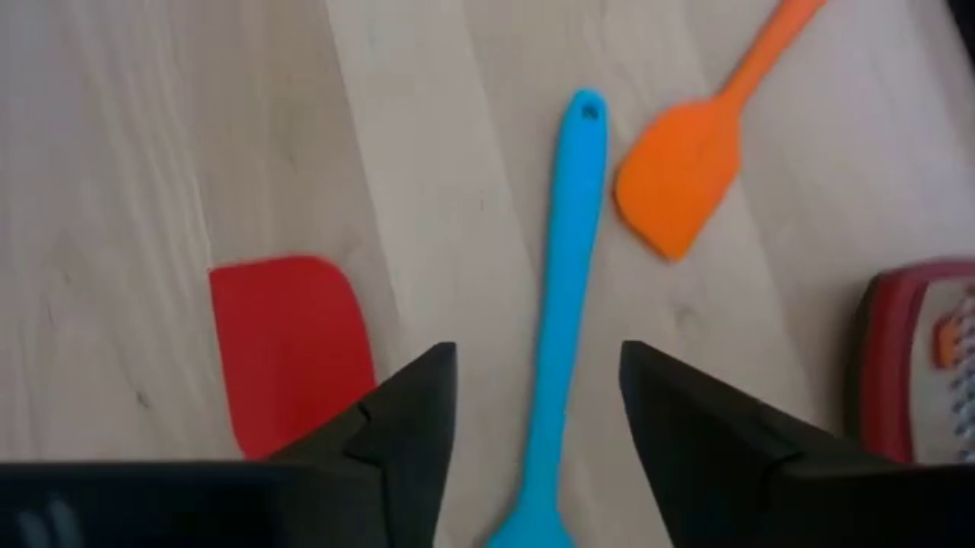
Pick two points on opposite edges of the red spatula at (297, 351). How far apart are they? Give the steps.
Actual size ≈ 4.0 cm
Edges: (221, 365), (370, 338)
Size in pixels = √((370 - 221)² + (365 - 338)²) = 151 px
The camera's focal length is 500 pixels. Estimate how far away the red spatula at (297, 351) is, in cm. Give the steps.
Depth = focal length × actual size / size in pixels = 500 × 4.0 / 151 = 13.2 cm
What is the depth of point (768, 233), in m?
0.192
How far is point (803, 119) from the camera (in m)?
0.209
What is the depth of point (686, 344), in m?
0.173
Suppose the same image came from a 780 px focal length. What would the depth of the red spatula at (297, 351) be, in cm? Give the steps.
Depth = focal length × actual size / size in pixels = 780 × 4.0 / 151 = 20.7 cm
